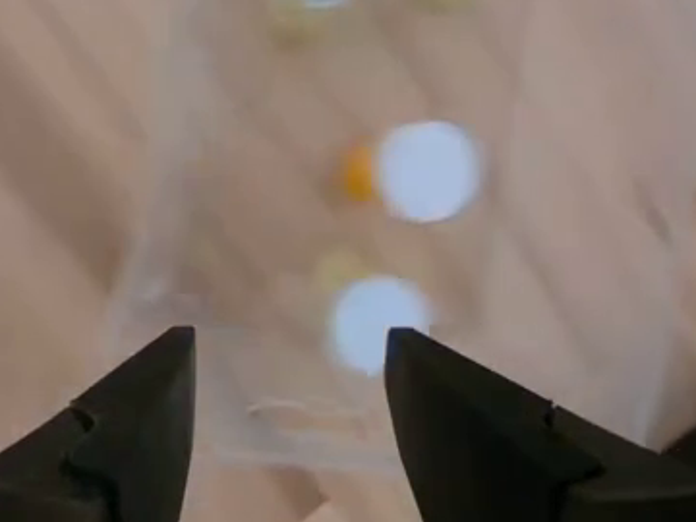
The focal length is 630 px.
Between the surface at (33, 153) and the surface at (147, 476), which is at greater depth?
A: the surface at (33, 153)
B: the surface at (147, 476)

A

Can you tell how far the surface at (602, 2) is from the camera?
A: 36.4 centimetres
B: 55.4 centimetres
C: 23.9 centimetres

C

What's the straight distance from the surface at (555, 256) over to the surface at (602, 2)?
A: 17.4 centimetres
B: 5.0 centimetres
C: 9.3 centimetres

C

What's the range from the camera to the surface at (604, 8)?
A: 12.6 centimetres
B: 24.0 centimetres

B

Which is more close to camera, the surface at (225, 95) or the surface at (159, 497)?
A: the surface at (159, 497)
B: the surface at (225, 95)

A

Distance of the surface at (555, 256) from the lens?
A: 107.5 centimetres
B: 24.5 centimetres
C: 51.3 centimetres

B

